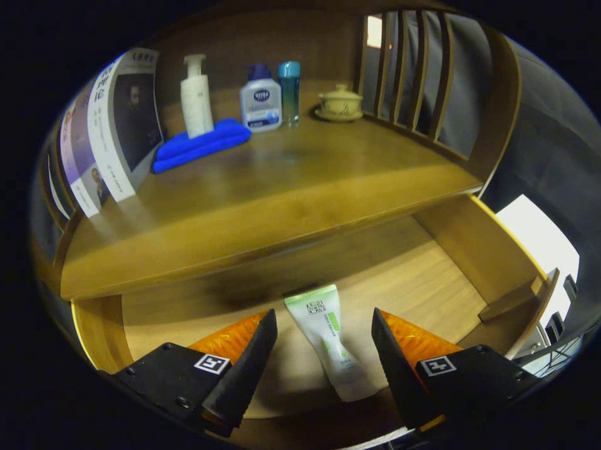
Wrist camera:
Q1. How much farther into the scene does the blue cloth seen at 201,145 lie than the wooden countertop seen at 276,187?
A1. 5.4 cm

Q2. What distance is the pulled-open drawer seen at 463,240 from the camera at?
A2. 19.6 cm

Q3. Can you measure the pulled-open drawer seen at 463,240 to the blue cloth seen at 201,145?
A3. 36.1 cm

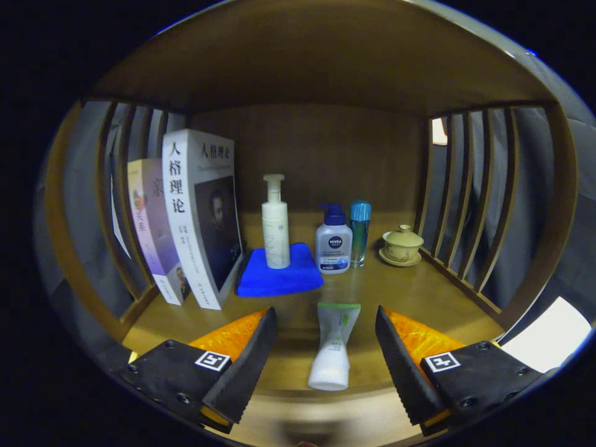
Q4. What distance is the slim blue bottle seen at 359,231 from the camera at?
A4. 33.5 cm

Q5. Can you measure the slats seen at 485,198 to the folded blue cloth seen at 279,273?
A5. 34.9 cm

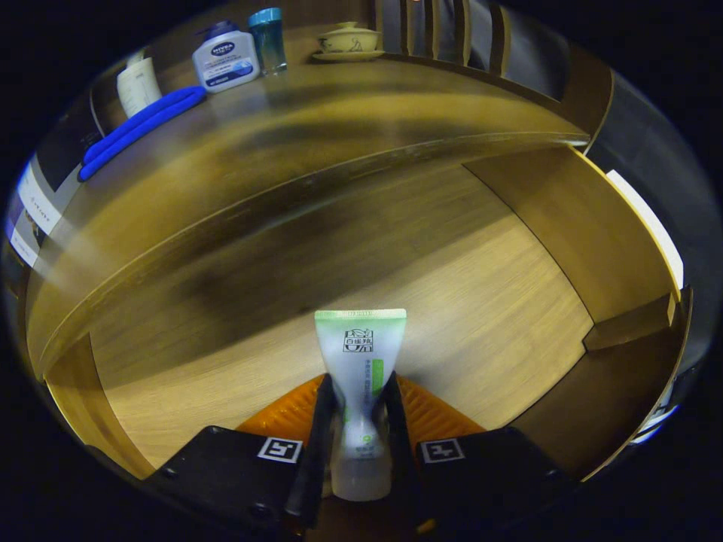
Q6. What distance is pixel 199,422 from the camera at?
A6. 11.7 cm

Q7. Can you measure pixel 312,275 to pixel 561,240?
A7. 20.0 cm

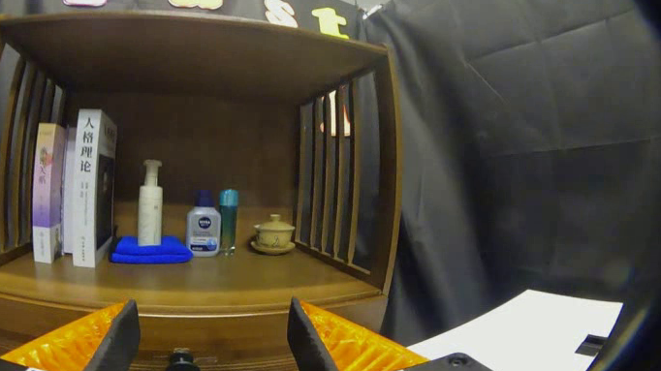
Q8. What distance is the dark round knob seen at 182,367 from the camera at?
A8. 23.8 cm

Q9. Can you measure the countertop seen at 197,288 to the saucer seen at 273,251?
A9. 23.7 cm

